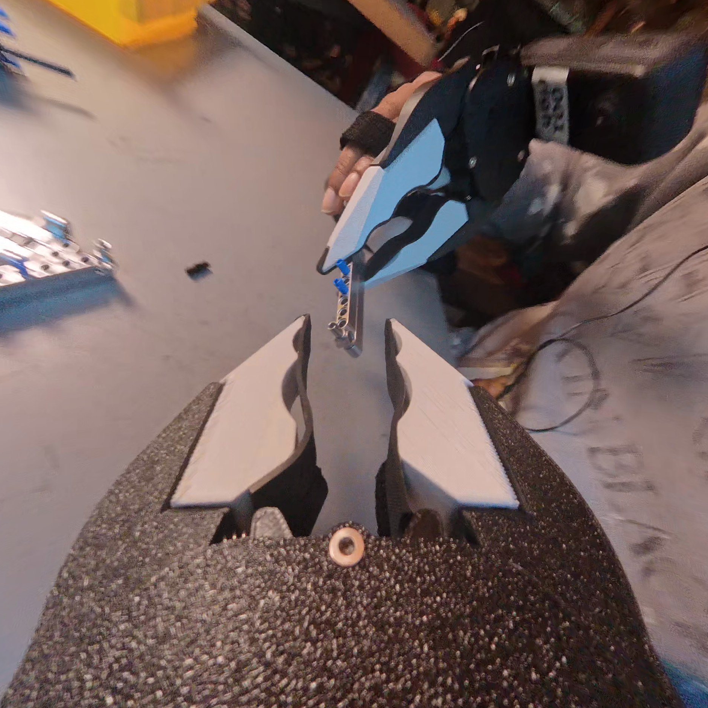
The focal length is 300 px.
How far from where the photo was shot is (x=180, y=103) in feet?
0.94

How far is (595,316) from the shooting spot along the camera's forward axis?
0.25 metres

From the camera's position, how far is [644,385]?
0.659 ft

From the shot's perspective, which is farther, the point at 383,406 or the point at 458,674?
the point at 383,406

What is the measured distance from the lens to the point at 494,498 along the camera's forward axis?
6.4 centimetres

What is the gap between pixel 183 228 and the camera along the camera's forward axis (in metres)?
0.21

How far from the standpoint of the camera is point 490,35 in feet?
3.43

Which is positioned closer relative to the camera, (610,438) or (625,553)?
(625,553)

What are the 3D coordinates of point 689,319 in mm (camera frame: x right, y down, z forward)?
(218, -22, 198)

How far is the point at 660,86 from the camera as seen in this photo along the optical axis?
11.9cm

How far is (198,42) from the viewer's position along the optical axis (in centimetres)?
36.7

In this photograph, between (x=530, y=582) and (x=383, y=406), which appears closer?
(x=530, y=582)

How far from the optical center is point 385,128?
182 mm

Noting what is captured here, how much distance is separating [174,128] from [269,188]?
0.293 feet

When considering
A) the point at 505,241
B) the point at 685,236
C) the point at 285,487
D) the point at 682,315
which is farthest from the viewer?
the point at 505,241

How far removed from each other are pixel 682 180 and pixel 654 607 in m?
0.32

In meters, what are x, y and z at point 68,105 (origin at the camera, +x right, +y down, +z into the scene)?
(-0.204, -0.177, 0.216)

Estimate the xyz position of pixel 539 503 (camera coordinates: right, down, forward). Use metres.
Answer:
(0.038, 0.031, 0.063)

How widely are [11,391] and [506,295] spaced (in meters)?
0.55

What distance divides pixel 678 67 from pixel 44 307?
0.29 m

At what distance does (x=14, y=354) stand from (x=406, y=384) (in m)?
0.17

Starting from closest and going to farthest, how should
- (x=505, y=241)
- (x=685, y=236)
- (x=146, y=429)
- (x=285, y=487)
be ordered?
(x=285, y=487) → (x=146, y=429) → (x=685, y=236) → (x=505, y=241)

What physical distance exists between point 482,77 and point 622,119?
7.1 cm
